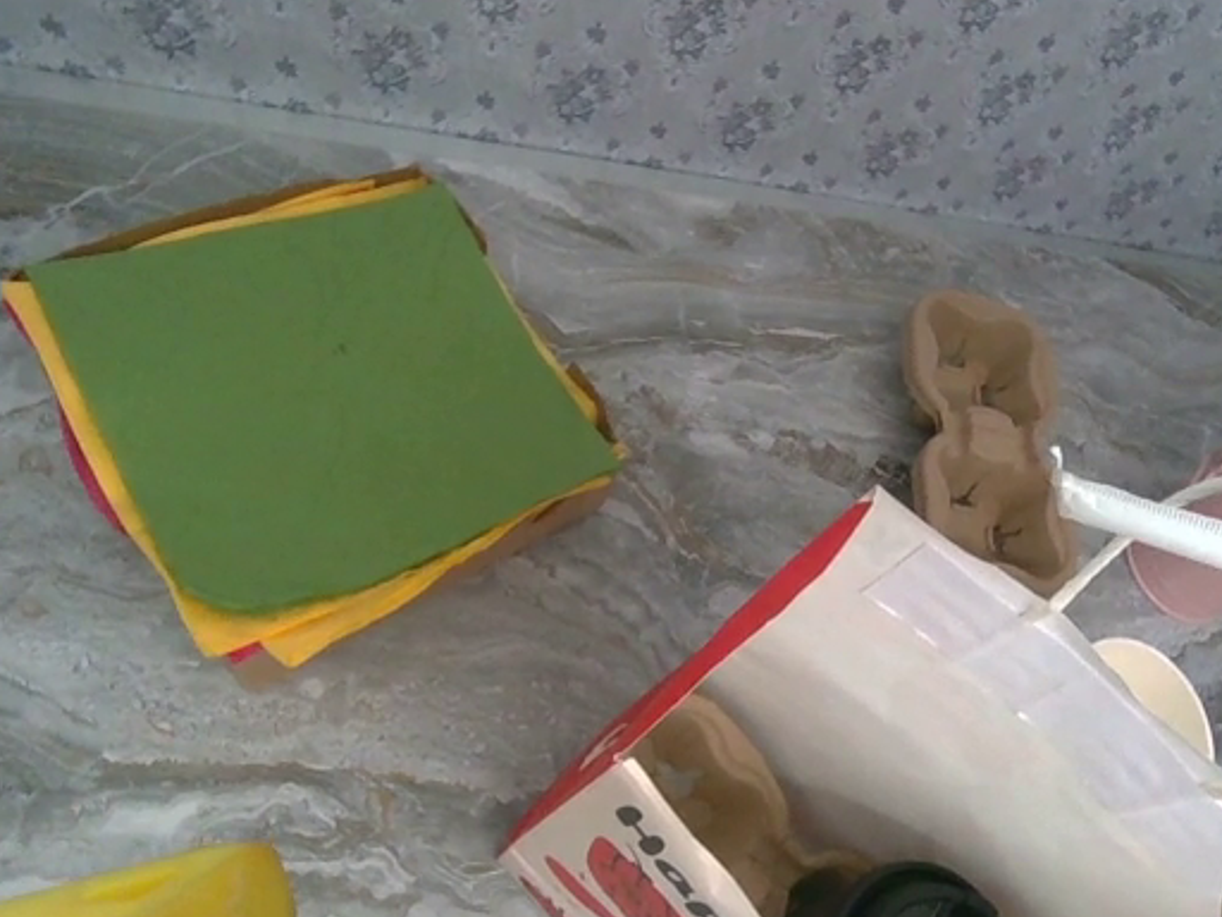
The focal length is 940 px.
(1) In camera depth, does carrying the brown pulp cup carrier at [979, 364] to the bag at [932, 715] take it farther from the lens or closer to the lens?
Solution: Closer
(2) Regarding the picture, is the brown pulp cup carrier down or up from the bag at [932, 715]?
Solution: Up
(3) In which horizontal direction must the brown pulp cup carrier be translated to be centred in the frame?
Solution: Left
